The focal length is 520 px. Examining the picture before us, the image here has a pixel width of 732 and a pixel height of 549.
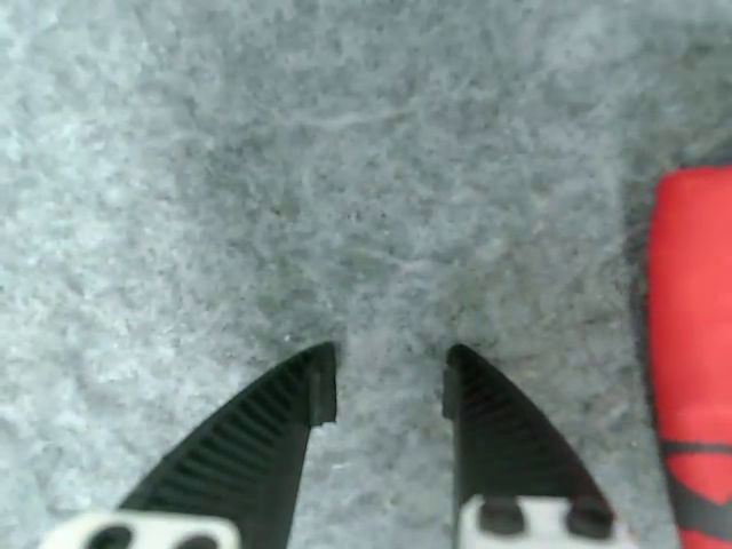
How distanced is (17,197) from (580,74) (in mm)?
163

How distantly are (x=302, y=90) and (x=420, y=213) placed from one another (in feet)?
0.155

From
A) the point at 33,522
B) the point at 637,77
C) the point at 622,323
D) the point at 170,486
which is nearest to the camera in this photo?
the point at 170,486

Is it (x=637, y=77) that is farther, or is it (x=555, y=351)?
(x=555, y=351)

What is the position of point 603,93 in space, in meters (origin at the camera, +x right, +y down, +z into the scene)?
(0.064, -0.049, 0.139)

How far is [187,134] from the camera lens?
0.480ft

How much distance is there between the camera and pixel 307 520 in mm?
183

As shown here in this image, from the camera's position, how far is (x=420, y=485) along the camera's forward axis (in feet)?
0.588

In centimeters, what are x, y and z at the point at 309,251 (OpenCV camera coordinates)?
(-1.6, -0.8, 15.5)

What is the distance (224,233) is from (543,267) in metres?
0.096

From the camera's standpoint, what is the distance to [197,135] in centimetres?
14.6

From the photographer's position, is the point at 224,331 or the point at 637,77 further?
the point at 224,331

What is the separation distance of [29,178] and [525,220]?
145 mm

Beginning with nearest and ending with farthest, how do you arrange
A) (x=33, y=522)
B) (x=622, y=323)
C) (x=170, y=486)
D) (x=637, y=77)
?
(x=170, y=486), (x=637, y=77), (x=622, y=323), (x=33, y=522)

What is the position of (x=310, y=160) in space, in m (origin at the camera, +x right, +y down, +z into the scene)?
(-0.015, -0.033, 0.147)

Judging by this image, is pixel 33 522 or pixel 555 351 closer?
pixel 555 351

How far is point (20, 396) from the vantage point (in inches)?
6.77

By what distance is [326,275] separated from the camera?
0.157 metres

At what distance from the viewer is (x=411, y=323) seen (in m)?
0.161

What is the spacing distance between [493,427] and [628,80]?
100 mm

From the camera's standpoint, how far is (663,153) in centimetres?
14.4

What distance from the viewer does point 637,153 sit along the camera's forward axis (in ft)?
0.471

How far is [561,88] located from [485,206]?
0.036 m
